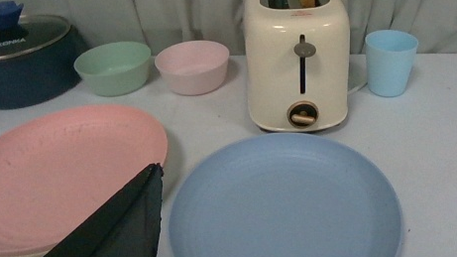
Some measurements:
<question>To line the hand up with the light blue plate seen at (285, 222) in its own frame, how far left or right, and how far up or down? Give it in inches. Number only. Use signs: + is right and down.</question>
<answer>0.1, 10.1</answer>
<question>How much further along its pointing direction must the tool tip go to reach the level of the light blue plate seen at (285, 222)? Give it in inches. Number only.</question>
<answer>7.7</answer>
